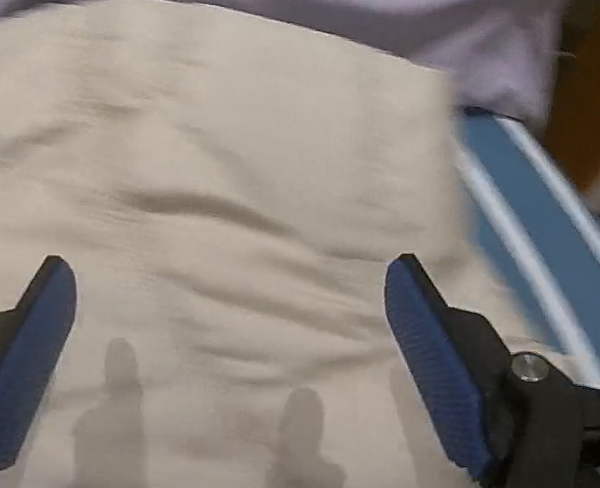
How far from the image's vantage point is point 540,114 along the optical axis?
0.693 meters

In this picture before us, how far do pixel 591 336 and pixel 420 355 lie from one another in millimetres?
419

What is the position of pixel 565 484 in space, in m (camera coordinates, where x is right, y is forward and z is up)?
(0.037, 0.060, -0.035)

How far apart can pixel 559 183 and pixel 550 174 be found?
15 mm

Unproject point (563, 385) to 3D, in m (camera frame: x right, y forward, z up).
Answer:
(0.044, 0.077, -0.025)

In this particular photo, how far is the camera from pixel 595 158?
1488mm

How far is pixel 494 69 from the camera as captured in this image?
0.592m

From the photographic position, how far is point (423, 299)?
0.341ft

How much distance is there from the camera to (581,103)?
1.481 m

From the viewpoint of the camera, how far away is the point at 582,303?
0.458 metres

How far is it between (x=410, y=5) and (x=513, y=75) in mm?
217

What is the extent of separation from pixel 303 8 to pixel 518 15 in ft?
1.057

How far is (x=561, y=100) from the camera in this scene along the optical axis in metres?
1.540

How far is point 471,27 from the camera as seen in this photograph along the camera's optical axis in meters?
0.541

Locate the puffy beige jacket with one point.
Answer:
(167,260)
